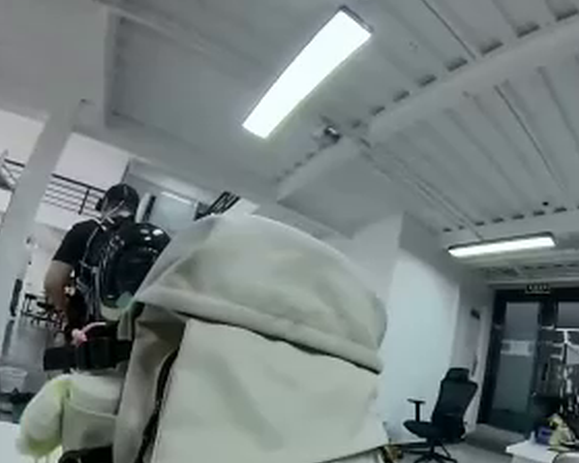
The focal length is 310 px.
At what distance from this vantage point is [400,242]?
11.685ft

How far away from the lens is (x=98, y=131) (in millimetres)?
3140

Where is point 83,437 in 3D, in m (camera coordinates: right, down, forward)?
(-0.204, 0.176, 0.231)

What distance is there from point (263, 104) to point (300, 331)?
2026 mm

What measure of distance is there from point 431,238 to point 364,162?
157.5 centimetres

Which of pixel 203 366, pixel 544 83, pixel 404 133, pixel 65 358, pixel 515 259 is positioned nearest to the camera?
pixel 203 366

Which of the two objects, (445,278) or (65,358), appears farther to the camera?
(445,278)

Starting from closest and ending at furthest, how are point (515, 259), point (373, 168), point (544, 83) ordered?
point (544, 83)
point (373, 168)
point (515, 259)

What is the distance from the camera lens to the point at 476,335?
13.278 feet

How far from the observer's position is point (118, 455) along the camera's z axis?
8.76 inches

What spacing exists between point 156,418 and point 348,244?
415.1cm

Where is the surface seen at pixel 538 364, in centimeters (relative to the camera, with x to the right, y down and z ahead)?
(370.2, 180.3, 341.5)

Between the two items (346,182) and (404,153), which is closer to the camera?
(404,153)

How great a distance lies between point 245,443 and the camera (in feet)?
0.66

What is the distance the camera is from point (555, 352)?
3.31 meters

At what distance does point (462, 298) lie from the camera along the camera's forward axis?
4.01m

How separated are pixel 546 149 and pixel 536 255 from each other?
203.6 cm

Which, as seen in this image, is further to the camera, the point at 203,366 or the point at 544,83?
the point at 544,83

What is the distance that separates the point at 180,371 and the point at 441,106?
230.0 centimetres

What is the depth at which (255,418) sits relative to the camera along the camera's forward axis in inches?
8.61

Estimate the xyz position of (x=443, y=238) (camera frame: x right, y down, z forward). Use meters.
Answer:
(2.048, 0.024, 3.912)

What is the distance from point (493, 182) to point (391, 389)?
243.7 centimetres

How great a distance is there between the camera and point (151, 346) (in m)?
0.29
